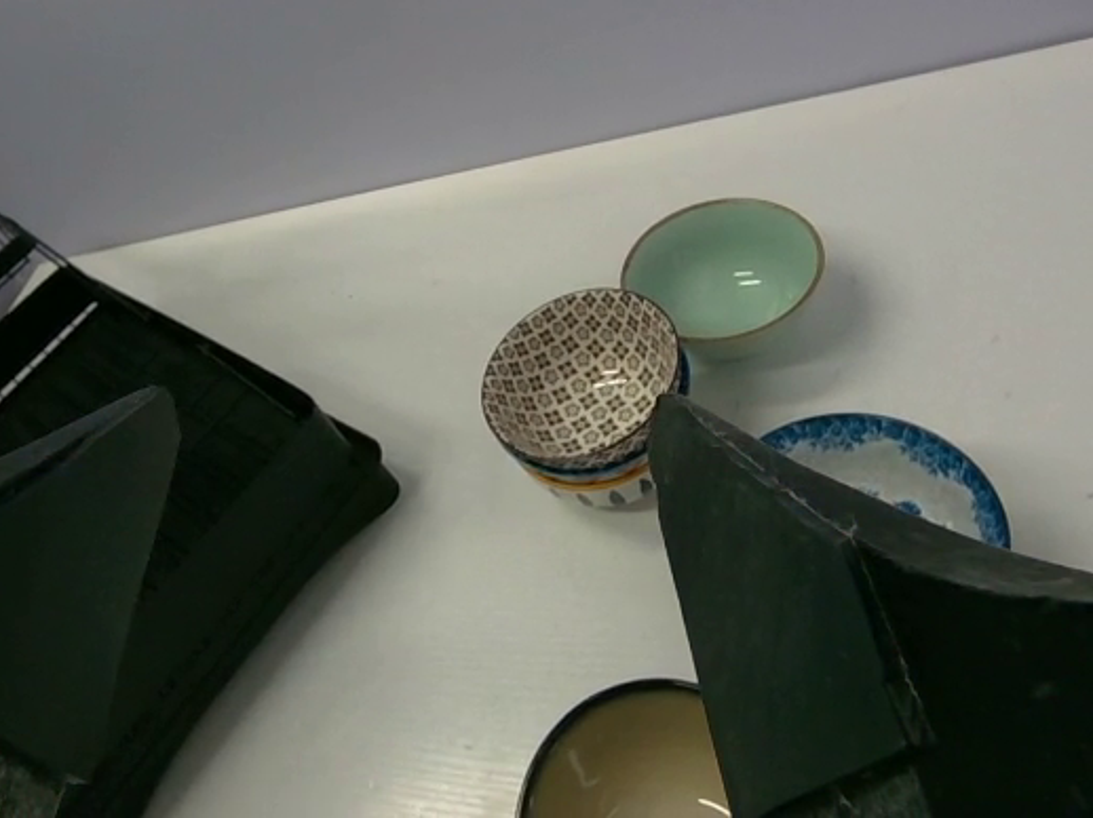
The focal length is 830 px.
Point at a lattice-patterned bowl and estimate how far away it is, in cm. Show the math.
Pixel: (577, 380)
Edge pixels: (538, 461), (621, 291)
Span in the image = √((621 - 538)² + (461 - 291)²) = 189 px
Physical span ≈ 11.2 cm
Depth = focal length × physical span / span in the image = 830 × 11.2 / 189 = 49.2 cm
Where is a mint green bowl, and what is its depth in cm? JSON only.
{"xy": [731, 268], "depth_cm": 54.1}
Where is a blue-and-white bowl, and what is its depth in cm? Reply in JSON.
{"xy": [895, 460], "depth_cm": 38.6}
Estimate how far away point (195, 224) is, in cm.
91.6
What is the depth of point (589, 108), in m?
0.711
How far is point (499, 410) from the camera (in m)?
0.472
